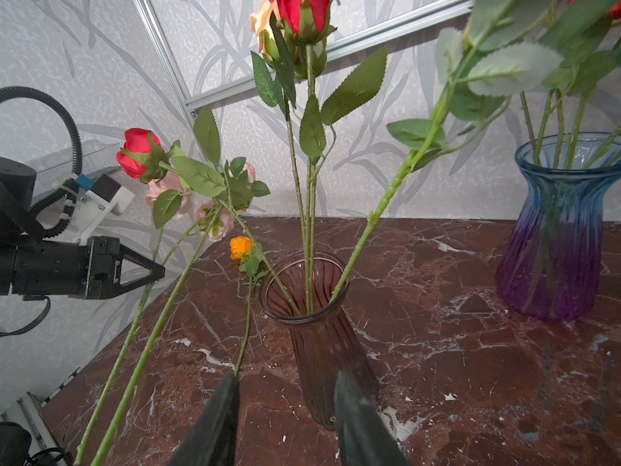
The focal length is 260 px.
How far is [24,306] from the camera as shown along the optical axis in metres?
0.524

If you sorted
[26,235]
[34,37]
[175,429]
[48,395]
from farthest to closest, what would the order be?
1. [48,395]
2. [34,37]
3. [175,429]
4. [26,235]

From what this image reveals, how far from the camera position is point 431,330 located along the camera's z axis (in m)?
0.437

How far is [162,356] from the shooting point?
1.718 ft

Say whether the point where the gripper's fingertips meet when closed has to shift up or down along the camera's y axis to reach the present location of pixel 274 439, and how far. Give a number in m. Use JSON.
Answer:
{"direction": "down", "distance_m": 0.217}

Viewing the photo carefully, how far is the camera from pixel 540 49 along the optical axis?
10.7 cm

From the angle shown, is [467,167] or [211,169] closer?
[211,169]

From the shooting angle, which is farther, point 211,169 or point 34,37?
point 34,37

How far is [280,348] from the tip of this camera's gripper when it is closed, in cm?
40.9

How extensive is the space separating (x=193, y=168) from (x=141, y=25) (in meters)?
0.755

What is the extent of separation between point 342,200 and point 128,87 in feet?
2.215

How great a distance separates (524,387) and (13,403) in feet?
3.134

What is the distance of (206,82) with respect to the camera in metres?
0.764

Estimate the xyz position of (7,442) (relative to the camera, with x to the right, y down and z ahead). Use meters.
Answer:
(-0.387, 0.251, 0.292)

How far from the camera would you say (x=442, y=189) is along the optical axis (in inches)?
25.73

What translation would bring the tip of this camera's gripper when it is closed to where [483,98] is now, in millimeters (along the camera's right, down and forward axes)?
(93, -111, 42)

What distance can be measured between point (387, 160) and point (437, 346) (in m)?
0.418

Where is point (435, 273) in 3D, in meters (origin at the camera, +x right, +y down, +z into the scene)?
(0.234, 0.073, 0.528)

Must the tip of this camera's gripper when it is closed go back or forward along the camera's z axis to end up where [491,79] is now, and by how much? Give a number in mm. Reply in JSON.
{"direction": "forward", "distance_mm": 29}

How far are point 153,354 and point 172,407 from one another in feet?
0.496

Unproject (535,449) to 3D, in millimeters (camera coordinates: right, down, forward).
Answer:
(237, 215, 305)

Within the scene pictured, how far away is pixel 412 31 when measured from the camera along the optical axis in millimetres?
489

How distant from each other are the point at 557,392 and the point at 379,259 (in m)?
0.314

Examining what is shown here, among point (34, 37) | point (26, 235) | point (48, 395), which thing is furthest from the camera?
point (48, 395)

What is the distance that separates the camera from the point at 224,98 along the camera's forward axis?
0.724m

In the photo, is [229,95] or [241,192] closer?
[241,192]

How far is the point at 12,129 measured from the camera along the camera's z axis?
19.49 inches
